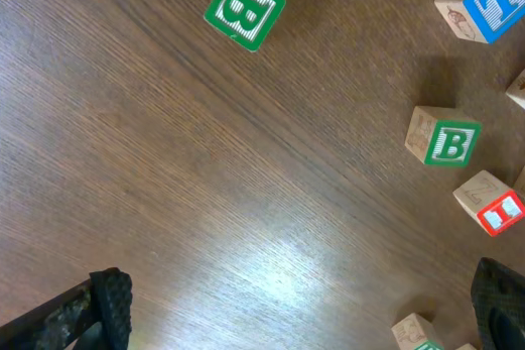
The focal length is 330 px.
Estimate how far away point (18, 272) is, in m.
0.252
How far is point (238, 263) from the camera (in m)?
0.268
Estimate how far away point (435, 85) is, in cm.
21.4
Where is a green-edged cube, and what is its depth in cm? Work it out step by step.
Position in the image: (442, 131)
Endpoints: (410, 128), (474, 146)
Size in pixels = √((474 - 410)² + (146 - 128)²) = 66 px
Real size ≈ 4.0 cm
Distance = focal length × real size / size in pixels = 330 × 4.0 / 66 = 20.0 cm
